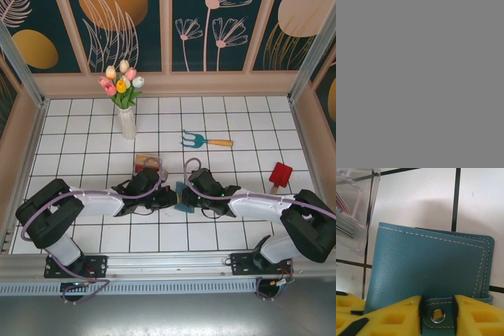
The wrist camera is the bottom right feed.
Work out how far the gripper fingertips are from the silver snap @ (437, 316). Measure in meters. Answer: 0.008 m
